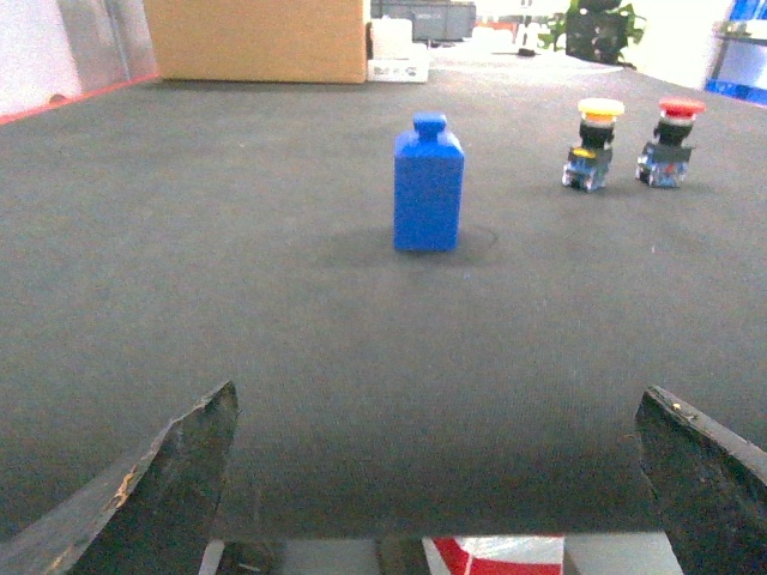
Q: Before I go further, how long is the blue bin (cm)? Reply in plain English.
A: About 9.5 cm.
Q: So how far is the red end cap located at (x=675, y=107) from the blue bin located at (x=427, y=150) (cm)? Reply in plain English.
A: Close to 28.8 cm.
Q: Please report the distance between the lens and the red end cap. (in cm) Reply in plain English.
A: Roughly 45.3 cm.
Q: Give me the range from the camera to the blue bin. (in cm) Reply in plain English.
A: 32.2 cm or so.
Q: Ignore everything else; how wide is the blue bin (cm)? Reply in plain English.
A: 4.6 cm wide.
